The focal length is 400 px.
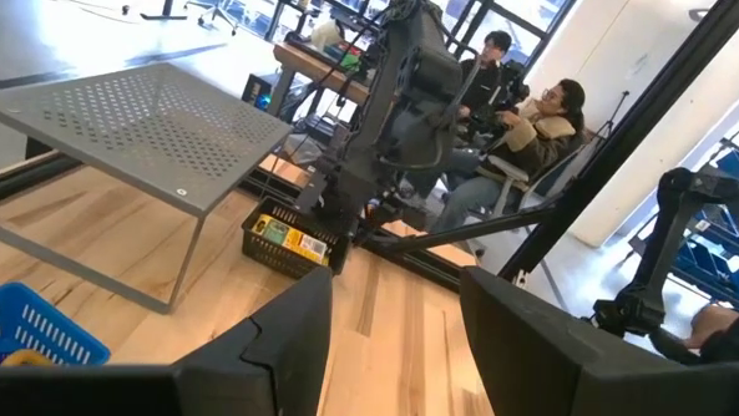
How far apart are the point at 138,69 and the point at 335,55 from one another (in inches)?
60.38

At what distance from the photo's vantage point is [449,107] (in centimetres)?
47.8

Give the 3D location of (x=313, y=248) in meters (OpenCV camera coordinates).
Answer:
(-0.088, 0.064, 0.634)

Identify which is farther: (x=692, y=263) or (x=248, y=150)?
(x=692, y=263)

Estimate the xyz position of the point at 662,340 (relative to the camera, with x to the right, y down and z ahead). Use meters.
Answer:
(0.535, 0.243, 0.734)

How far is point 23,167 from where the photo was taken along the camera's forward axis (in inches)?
19.89

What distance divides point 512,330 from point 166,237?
0.563m

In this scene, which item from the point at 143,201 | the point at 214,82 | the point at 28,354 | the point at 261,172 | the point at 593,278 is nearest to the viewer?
the point at 28,354

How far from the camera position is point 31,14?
9.652 feet

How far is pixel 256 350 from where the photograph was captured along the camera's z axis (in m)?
0.061

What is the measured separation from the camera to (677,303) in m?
3.751

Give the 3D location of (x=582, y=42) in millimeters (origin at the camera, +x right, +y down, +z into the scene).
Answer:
(2116, -1641, 4024)

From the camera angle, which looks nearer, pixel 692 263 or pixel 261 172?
pixel 261 172

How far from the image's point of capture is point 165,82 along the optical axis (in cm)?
58.0

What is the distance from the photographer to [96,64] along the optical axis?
2.773m

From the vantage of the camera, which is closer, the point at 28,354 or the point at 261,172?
the point at 28,354

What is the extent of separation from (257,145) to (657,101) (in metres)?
0.580

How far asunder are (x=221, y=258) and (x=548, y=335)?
0.555 m

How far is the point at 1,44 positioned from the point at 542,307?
3421mm

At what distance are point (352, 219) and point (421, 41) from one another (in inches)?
13.22

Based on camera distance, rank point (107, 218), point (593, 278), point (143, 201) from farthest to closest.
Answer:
point (593, 278) > point (143, 201) > point (107, 218)

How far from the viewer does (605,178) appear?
642mm

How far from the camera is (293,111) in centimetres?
253.3
